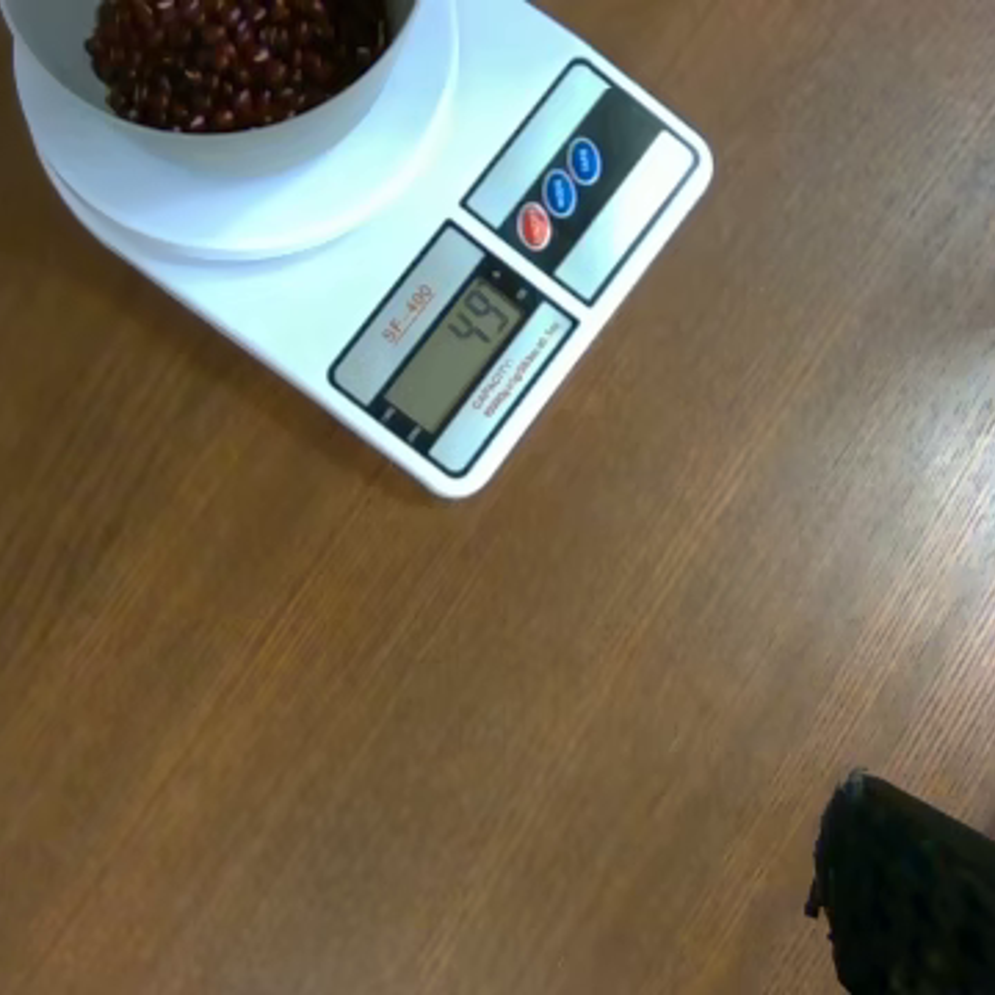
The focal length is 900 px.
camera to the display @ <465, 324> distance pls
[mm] 296
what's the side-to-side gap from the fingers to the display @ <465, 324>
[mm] right by 17
